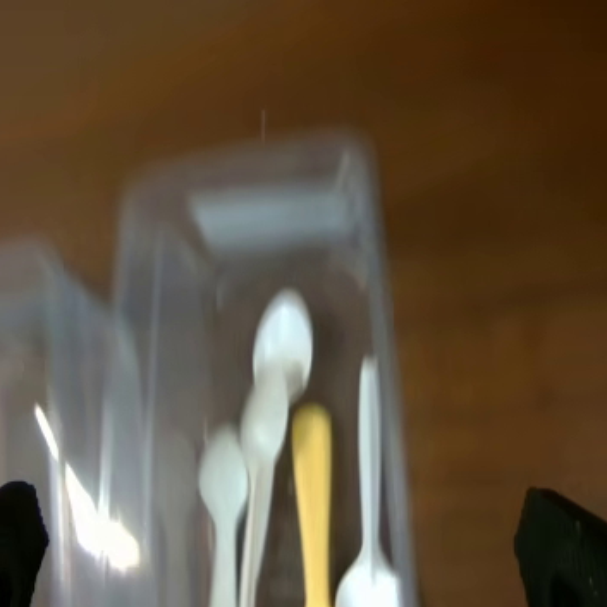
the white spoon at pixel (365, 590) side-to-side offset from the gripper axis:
0.04 m to the right
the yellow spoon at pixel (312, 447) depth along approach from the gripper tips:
0.18 m
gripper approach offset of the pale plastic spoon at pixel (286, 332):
0.23 m
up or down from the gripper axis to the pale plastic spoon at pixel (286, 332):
down
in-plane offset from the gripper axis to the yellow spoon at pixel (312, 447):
0.02 m to the right, 0.13 m down
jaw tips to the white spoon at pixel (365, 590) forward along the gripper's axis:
0.13 m
